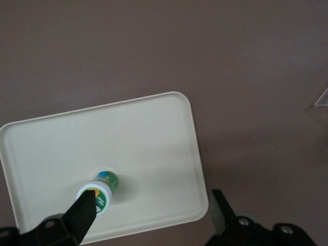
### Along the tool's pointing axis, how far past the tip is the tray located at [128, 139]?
24.5 cm.

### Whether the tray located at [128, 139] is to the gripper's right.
No.

